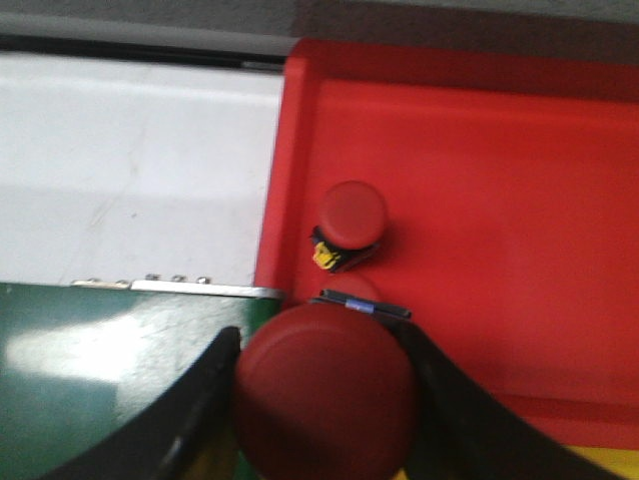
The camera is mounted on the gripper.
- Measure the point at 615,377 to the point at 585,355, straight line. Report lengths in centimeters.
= 2.1
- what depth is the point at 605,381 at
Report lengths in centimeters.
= 31.2
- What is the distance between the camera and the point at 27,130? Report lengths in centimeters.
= 36.3
